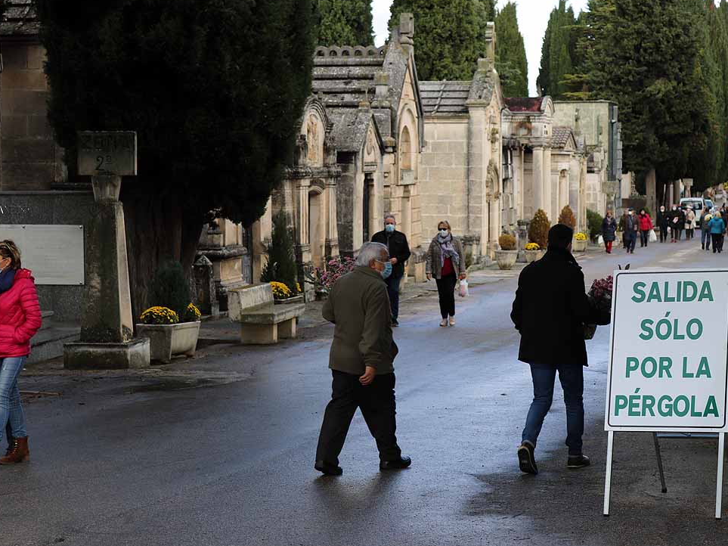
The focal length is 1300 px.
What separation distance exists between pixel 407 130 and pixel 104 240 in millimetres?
20326

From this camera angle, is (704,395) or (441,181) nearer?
(704,395)

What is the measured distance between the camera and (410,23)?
35105 mm

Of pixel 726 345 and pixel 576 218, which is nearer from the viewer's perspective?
pixel 726 345

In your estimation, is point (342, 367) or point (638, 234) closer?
point (342, 367)

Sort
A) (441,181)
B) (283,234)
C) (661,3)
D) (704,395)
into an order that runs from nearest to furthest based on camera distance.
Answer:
1. (704,395)
2. (283,234)
3. (441,181)
4. (661,3)

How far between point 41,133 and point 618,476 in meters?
16.1

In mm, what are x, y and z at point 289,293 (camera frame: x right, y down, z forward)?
(-1214, 337, 21112)

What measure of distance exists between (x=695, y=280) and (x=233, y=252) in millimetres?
16175

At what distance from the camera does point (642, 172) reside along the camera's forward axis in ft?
244

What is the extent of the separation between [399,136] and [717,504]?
26.6m

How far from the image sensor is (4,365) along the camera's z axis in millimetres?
9933

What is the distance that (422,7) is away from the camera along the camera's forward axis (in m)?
55.7

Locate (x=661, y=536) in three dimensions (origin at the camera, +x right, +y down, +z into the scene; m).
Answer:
(1.78, 1.57, 7.70)

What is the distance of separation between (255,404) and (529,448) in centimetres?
422

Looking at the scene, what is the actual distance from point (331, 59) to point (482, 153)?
793 centimetres

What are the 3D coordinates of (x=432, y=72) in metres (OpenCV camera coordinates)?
(3.01, -8.78, 56.80)

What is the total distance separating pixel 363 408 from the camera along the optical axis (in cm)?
972

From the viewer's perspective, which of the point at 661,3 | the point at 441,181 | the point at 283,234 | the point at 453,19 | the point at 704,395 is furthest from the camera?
the point at 661,3

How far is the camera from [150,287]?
60.5ft

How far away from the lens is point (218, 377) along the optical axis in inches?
604

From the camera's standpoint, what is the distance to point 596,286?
10.0 m

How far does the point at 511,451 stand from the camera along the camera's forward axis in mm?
10514
